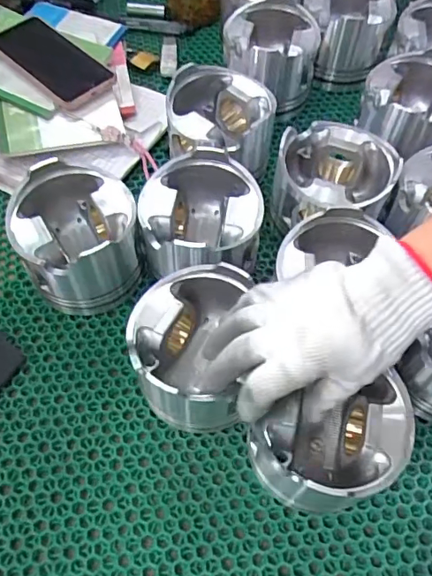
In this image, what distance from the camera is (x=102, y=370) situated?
1.491ft

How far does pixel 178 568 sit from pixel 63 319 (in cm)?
24.0

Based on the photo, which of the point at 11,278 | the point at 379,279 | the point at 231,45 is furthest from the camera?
the point at 231,45

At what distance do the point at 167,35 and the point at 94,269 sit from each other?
428 millimetres

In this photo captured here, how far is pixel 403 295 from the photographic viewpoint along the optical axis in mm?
297

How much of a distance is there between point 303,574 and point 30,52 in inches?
24.09

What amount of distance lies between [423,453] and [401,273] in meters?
0.205

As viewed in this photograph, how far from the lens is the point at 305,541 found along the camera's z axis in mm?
389

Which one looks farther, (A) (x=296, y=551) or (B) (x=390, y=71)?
(B) (x=390, y=71)

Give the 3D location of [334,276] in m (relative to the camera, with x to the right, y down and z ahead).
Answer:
(0.076, -0.008, 0.320)

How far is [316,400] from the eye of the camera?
345 mm

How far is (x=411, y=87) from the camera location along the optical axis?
1.869ft

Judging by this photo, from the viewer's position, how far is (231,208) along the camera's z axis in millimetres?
451

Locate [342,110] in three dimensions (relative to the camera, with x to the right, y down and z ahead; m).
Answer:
(0.163, -0.228, 0.642)

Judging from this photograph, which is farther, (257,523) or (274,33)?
(274,33)

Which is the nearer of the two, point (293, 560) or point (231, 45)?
point (293, 560)

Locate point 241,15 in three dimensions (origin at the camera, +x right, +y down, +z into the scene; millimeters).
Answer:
(30, -322, 589)

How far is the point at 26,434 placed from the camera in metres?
0.424

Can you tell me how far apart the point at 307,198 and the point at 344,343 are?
0.648 feet

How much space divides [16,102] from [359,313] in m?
0.467

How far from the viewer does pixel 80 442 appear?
0.423 m

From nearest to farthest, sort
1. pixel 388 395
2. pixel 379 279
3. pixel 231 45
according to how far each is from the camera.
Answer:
pixel 379 279 < pixel 388 395 < pixel 231 45

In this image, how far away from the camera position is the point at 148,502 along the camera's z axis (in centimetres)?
40.0
